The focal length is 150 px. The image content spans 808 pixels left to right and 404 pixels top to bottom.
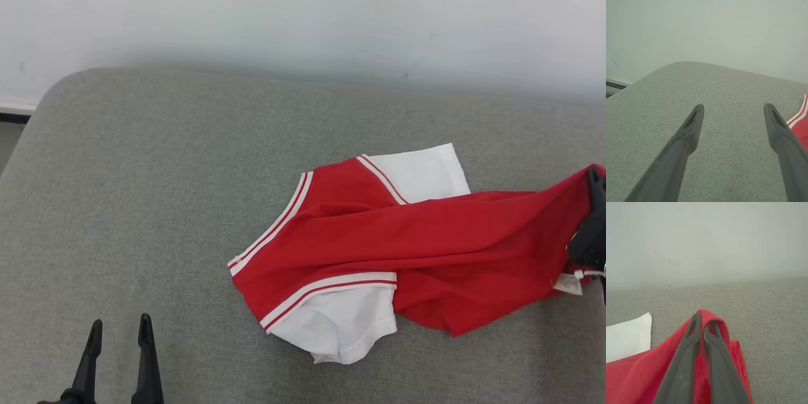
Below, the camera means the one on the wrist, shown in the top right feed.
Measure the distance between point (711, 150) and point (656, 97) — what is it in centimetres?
17.6

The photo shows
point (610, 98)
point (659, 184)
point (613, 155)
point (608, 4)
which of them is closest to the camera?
point (659, 184)

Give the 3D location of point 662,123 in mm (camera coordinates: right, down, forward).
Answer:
(-74, 38, 261)

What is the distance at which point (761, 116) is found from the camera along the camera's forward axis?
0.871ft

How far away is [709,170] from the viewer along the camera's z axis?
0.193m

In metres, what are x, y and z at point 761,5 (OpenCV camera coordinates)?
(0.196, -0.351, 0.506)

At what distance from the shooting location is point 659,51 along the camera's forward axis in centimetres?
74.5

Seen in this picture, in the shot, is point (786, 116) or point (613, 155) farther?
point (786, 116)

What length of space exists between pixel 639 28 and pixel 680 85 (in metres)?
0.522

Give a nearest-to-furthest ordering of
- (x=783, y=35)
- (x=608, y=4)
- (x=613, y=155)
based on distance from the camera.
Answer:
(x=613, y=155)
(x=783, y=35)
(x=608, y=4)

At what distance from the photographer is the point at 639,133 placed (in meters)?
0.247

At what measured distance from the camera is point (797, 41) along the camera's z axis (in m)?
0.512

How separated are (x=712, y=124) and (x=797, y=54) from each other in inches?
19.88

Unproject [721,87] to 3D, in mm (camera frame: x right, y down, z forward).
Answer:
(36, -34, 355)

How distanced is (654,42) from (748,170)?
2.364ft

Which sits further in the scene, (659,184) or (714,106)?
(714,106)

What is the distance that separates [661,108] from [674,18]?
0.506 meters

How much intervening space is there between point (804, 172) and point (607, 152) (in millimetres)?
254

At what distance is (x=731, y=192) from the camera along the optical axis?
171 mm

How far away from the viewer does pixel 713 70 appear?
455 mm

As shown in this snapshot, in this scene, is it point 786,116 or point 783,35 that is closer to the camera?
point 786,116

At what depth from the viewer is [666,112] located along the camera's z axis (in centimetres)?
28.5

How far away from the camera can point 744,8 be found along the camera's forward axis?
53.2cm
